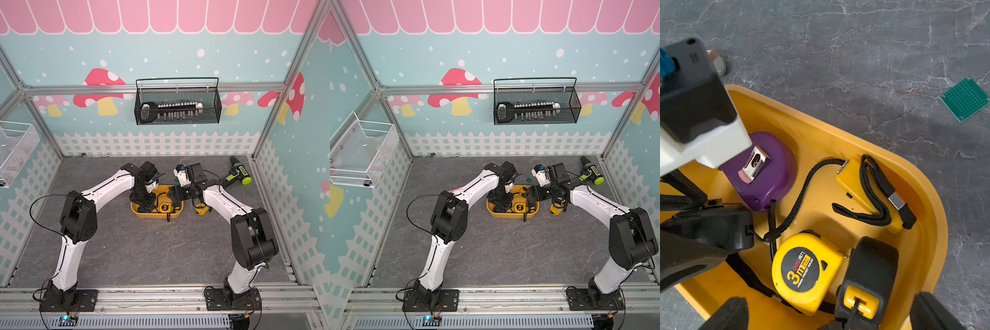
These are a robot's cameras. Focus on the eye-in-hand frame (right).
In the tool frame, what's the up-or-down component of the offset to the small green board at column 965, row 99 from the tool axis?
Up by 6.4 centimetres.

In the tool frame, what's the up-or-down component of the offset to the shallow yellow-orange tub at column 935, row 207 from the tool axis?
Up by 1.6 centimetres.

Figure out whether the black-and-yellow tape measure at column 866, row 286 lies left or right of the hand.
Right.

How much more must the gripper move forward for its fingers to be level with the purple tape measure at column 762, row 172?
Roughly 14.1 centimetres.

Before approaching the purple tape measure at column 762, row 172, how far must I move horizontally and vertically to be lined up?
Left by 6.7 centimetres and up by 0.0 centimetres.

